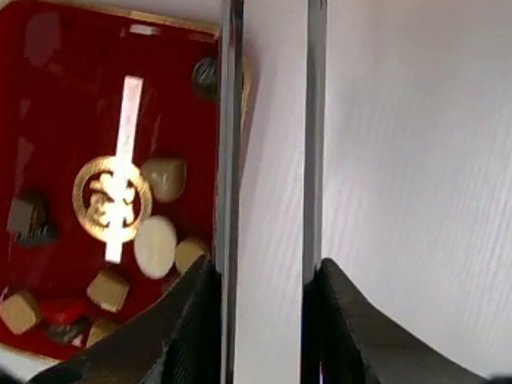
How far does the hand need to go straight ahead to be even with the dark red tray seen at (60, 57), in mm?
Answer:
214 millimetres
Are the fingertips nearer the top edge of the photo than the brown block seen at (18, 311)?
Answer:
yes
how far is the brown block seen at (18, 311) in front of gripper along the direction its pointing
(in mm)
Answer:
110 millimetres
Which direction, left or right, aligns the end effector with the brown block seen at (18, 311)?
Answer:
left
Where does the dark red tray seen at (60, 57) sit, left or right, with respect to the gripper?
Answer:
left
